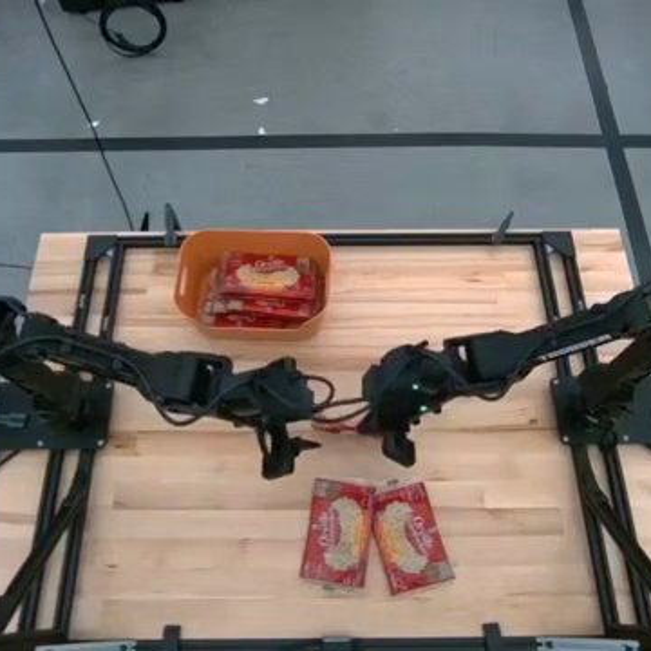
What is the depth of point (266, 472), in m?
0.815
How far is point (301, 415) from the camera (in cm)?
79.5
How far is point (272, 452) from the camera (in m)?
0.821
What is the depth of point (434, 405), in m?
0.829
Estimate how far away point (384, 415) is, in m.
0.873
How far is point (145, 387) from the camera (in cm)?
72.8
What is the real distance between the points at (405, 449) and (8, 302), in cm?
54.7
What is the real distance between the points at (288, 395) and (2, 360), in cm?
35.6
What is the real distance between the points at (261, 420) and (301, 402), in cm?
6.8
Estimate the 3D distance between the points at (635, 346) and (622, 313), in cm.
15.7
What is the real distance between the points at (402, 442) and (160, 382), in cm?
34.4
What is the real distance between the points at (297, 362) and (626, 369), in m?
0.481
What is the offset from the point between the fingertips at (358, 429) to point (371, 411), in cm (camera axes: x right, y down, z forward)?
1.9, -3.3, -2.3
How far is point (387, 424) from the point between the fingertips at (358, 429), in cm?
8.3
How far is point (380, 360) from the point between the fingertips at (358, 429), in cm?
11.6
